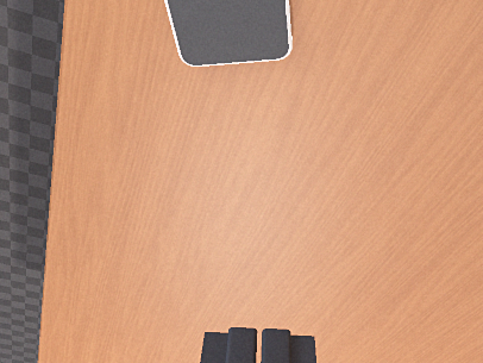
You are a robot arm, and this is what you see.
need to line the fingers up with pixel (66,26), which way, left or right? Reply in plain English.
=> Relative to the end effector, pixel (66,26) falls on the left.
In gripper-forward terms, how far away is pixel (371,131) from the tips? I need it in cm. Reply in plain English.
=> The forward distance from the fingertips along the gripper's axis to pixel (371,131) is 27.2 cm.
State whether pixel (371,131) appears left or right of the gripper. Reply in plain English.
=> To reach pixel (371,131), the hand has to go right.
